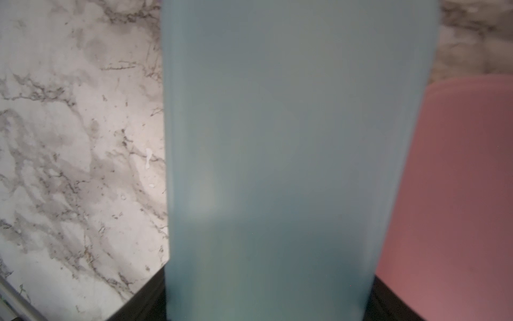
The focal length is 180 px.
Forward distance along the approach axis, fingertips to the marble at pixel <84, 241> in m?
0.058

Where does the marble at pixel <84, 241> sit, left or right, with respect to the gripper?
left

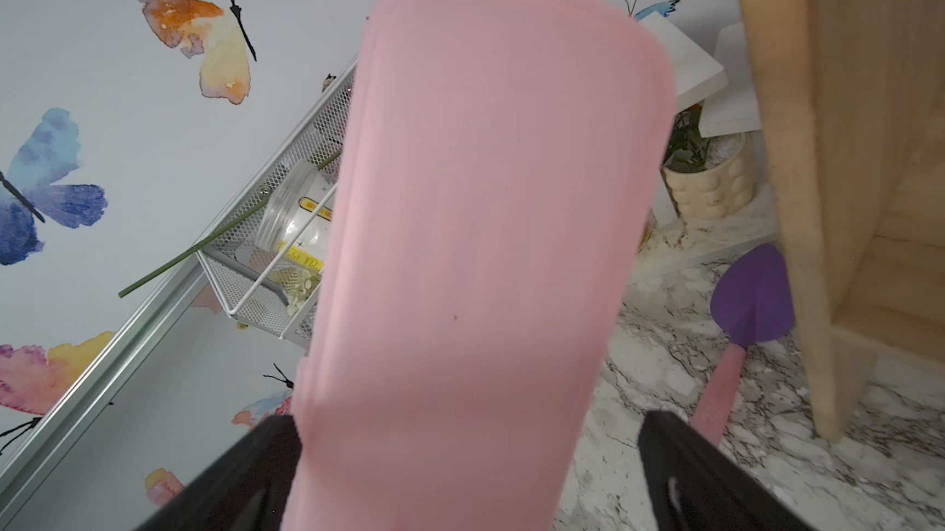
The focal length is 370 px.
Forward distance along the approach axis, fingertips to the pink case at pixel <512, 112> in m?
0.022

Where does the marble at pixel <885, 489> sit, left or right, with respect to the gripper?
right

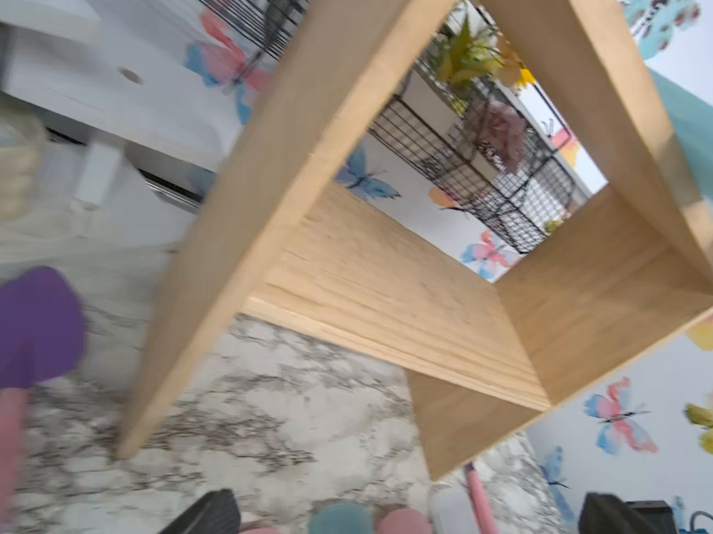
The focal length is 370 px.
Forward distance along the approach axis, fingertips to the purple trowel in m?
0.198

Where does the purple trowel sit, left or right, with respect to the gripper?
left

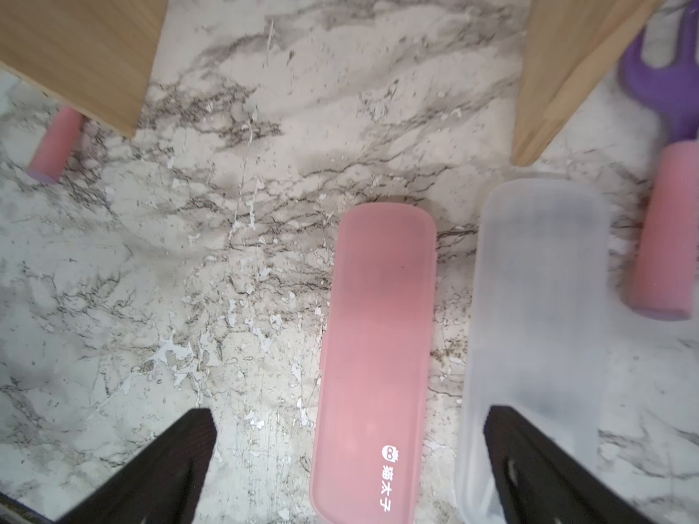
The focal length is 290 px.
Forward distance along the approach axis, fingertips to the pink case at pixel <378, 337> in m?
0.110

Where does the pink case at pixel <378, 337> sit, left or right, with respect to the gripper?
right

